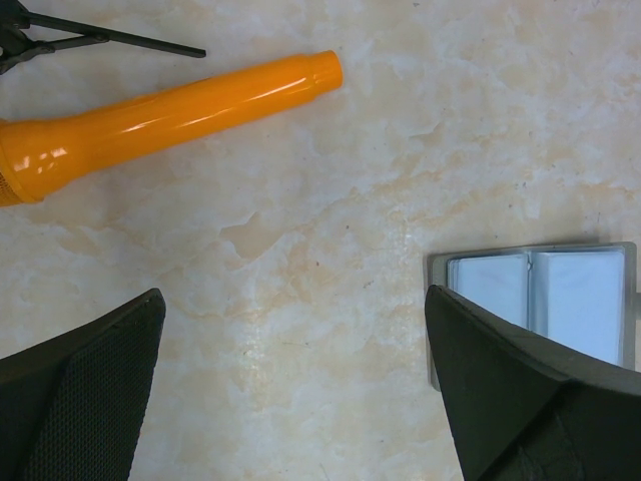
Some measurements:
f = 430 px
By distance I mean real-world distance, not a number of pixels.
Kindly provide the distance between pixel column 232, row 135 and pixel column 127, row 203.
Answer: about 3.3 in
Estimate depth: pixel column 94, row 72.
Answer: about 10.6 in
What's the z-distance of pixel column 127, row 203 from the camera?
Answer: about 11.0 in
